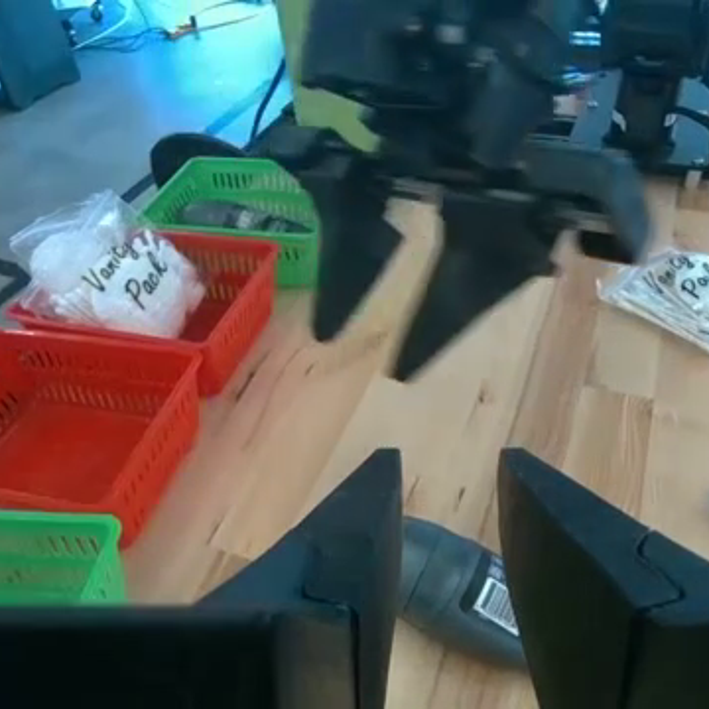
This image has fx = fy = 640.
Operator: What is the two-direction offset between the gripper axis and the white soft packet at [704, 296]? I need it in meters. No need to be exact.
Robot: right by 0.20 m, down by 0.05 m
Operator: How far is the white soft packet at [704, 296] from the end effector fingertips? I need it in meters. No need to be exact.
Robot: ~0.39 m
